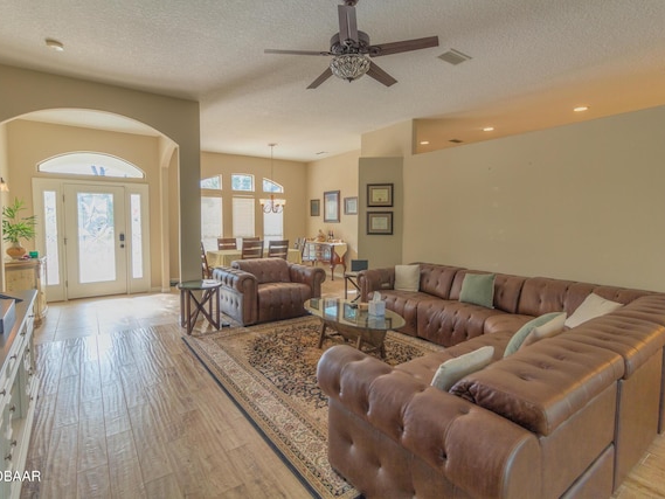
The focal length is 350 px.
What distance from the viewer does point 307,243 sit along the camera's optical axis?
333 inches

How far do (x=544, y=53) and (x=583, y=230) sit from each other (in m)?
1.78

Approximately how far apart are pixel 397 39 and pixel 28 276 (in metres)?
5.17

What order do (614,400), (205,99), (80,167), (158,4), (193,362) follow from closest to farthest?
(614,400)
(158,4)
(193,362)
(205,99)
(80,167)

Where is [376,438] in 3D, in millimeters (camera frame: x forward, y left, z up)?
(1567, -198, -853)

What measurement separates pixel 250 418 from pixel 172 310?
3395mm

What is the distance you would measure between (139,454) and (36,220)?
5181 millimetres

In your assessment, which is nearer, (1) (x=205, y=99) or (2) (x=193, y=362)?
(2) (x=193, y=362)

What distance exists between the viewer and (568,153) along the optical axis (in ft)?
12.2

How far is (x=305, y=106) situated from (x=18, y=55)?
302cm

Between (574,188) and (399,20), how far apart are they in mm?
2521

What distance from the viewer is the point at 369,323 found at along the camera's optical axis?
3210 mm

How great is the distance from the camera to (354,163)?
798cm

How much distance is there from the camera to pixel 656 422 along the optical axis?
2.23m

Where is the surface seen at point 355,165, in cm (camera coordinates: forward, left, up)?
(798, -52, 194)

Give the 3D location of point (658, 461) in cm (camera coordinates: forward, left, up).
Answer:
(211, -192, -125)

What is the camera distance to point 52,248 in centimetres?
554

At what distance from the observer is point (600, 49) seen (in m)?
3.10

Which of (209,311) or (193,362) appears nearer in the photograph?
(193,362)

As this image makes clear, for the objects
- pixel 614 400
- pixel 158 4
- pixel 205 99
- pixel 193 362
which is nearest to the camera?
pixel 614 400

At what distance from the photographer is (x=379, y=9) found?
98.7 inches

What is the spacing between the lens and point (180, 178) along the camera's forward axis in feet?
14.6
